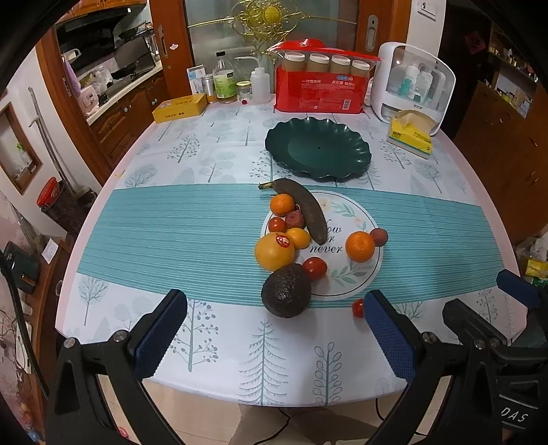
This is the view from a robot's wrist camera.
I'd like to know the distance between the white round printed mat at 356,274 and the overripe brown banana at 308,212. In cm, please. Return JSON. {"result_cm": 12.0}
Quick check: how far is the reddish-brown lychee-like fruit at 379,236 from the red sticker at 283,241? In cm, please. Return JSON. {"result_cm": 15.4}
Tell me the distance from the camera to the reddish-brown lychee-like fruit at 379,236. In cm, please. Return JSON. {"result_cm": 29.8}
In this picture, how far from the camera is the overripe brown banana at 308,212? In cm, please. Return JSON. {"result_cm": 32.3}
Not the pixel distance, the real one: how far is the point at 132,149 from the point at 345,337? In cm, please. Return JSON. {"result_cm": 71.0}
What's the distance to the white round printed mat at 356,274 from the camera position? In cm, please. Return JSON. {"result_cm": 29.4}
